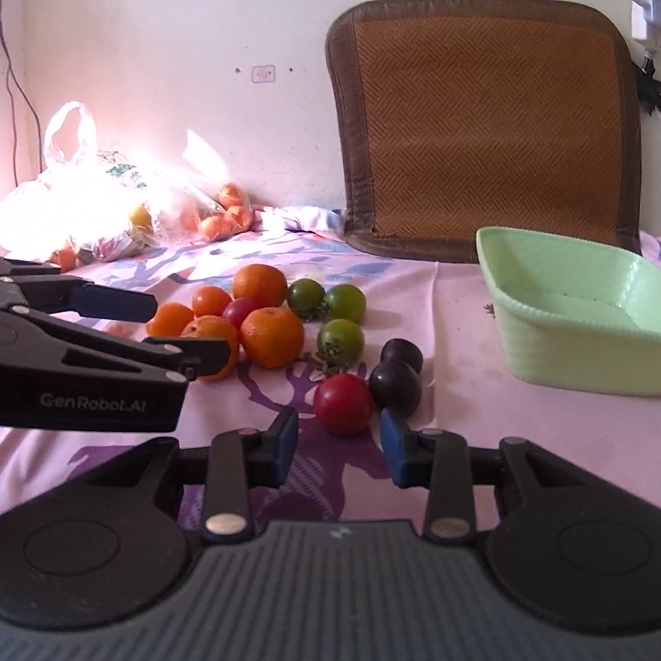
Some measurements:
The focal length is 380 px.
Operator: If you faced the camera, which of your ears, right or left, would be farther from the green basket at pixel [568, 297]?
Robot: right
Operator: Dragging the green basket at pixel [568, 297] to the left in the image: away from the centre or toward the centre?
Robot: toward the centre
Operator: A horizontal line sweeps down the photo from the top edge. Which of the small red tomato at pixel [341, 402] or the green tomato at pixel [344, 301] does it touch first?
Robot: the green tomato
